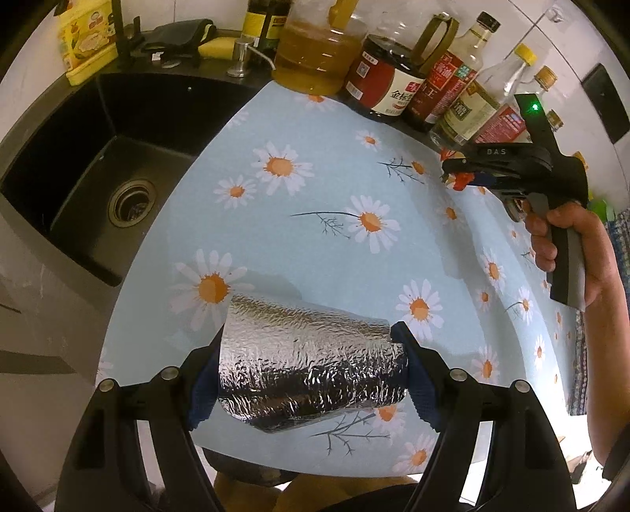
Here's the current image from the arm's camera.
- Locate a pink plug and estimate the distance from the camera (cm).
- not visible
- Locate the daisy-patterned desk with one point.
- [315, 166]
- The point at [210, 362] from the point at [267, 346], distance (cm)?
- 2.3 centimeters
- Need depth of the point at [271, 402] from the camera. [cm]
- 8.1 centimeters
